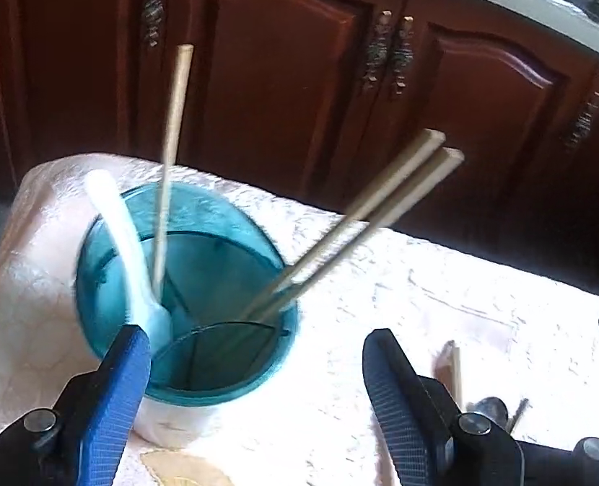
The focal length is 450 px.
Input: What distance is there between the point at [10, 140] and the point at [252, 435]? (in millimeters) Just the number.
Output: 965
Input: What distance is there between the point at [429, 202] and the point at [493, 339]? (in millimeters) Just the number.
Output: 565
Input: What distance is there between the point at [315, 197] and the point at [274, 42]? (in millimeters) Just the number.
Output: 341
Input: Does the gap between the lens and the point at [10, 140] exceed 500 mm? Answer yes or no.
Output: Yes.
Input: closest to cam between the point at [274, 42] and the point at [429, 202]?
Output: point at [274, 42]
Input: In this picture, how far from the camera is the point at [252, 435]? (in millimeters) Just the number.
Output: 297
